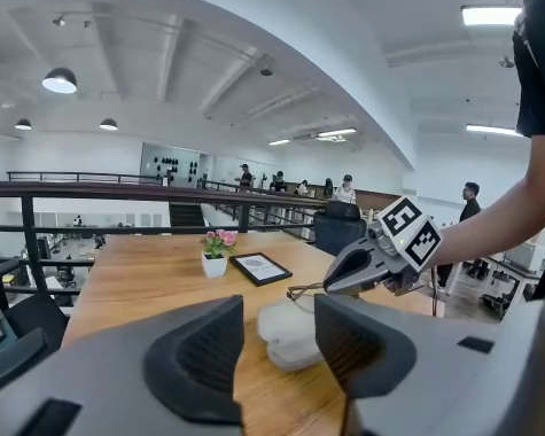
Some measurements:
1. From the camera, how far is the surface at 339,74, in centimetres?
130.9 centimetres
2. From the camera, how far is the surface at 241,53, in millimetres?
2310 millimetres
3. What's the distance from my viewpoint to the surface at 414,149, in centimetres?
327.1 centimetres
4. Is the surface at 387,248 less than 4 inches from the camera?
No
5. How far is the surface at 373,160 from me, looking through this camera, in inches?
180.7 inches
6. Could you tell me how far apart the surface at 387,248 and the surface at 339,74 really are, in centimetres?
185.8 centimetres
